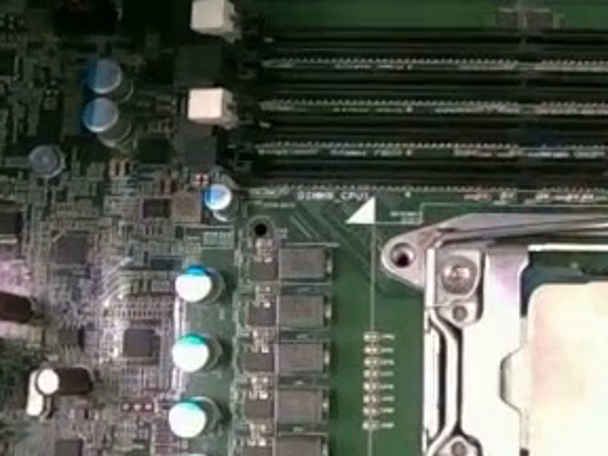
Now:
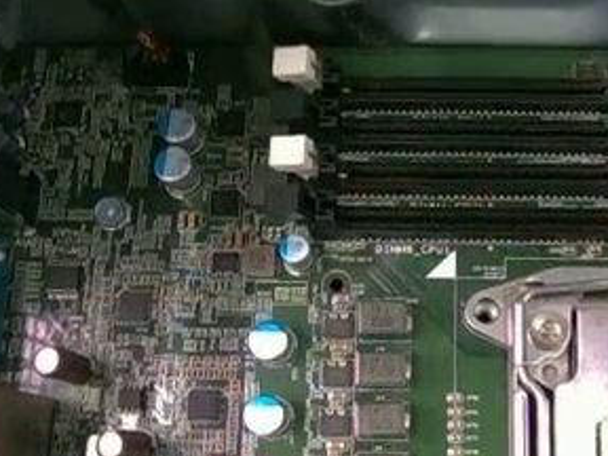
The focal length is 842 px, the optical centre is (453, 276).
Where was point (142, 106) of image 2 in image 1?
[73, 55]
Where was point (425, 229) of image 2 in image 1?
[345, 176]
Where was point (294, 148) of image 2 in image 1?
[211, 102]
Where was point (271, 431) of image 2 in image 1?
[198, 368]
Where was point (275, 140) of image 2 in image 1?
[194, 94]
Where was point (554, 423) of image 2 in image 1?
[461, 360]
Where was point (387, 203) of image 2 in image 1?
[309, 151]
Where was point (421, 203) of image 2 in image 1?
[342, 151]
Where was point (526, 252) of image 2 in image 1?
[442, 198]
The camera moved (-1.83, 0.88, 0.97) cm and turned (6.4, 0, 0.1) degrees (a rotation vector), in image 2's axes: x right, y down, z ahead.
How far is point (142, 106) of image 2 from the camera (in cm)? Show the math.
Same point in image 1: (73, 55)
Lens distortion: small
Without the rotation = (73, 55) rotated by (-6.4, 0, -0.1) degrees = (81, 154)
Parallax in x = 81 - 142 = -61 px
Pixels from centre = 81 - 453 = -372 px
Depth = (focal length * move right - pixels from centre * move ahead) / parallax = (842 * (-1.83) - (-372) * 0.97) / (-61) = (-1540.86 - (-360.84)) / (-61) = -1180.02 / (-61) = 19.3 cm
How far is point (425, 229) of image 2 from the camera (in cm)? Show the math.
Same point in image 1: (345, 176)
Lens distortion: small
Without the rotation = (345, 176) rotated by (-6.4, 0, -0.1) degrees = (346, 271)
Parallax in x = 346 - 425 = -79 px
Pixels from centre = 346 - 453 = -107 px
Depth = (focal length * move right - pixels from centre * move ahead) / parallax = (842 * (-1.83) - (-107) * 0.97) / (-79) = (-1540.86 - (-103.79)) / (-79) = -1437.07 / (-79) = 18.2 cm
